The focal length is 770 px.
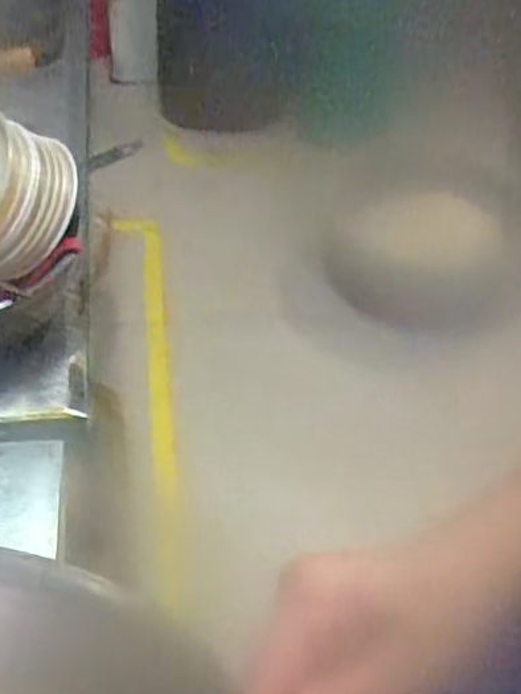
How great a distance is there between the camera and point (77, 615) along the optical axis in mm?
371

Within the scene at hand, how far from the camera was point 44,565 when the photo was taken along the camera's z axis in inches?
14.23

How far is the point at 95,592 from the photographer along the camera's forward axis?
0.369m

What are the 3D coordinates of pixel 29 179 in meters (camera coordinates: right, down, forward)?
(-0.220, -0.156, 0.748)

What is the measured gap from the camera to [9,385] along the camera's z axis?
671 mm

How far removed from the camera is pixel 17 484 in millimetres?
621

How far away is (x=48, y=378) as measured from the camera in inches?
27.48

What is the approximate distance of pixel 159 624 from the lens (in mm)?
377

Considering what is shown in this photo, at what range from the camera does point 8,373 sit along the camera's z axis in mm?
672

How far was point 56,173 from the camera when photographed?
749mm

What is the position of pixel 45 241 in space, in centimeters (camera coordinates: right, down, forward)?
(-21.1, -10.1, 76.5)

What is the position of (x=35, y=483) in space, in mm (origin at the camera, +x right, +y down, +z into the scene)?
(-191, 115, 631)
